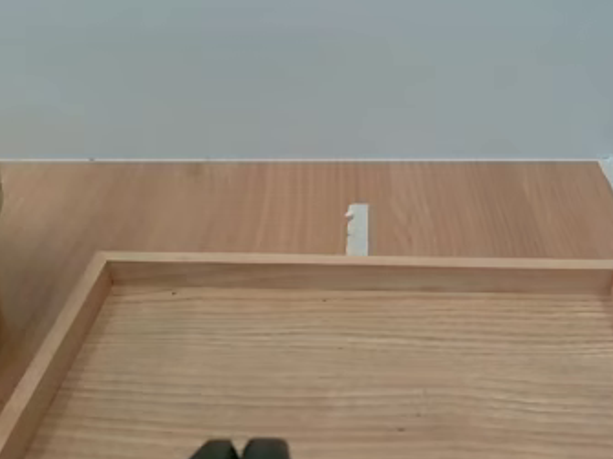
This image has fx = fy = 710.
Is the spot at pixel <612, 273> at a shallower depth than the spot at pixel <99, 152>? True or false?
true
Is the spot at pixel <515, 41> at less than 30 centimetres from the camera? True or false?
false
how far is the spot at pixel <99, 152> from the spot at pixel <612, 273> in real life
No need to be exact. Say it as you would aloud.
thirty-four centimetres
how far away is the spot at pixel <64, 450> from the spot at pixel <500, 185>
No need to be exact. Say it as you would aloud.
thirty centimetres
Please determine whether the spot at pixel <75, 443> is closer to the camera than the spot at pixel <182, 97>. True or false?
true
Which of these two is further from the camera: the spot at pixel <64, 450>, the spot at pixel <500, 185>?
the spot at pixel <500, 185>
The spot at pixel <515, 41> to the spot at pixel <182, 97>, how far? No need to be exact. Say it as you would aloud.
twenty-one centimetres
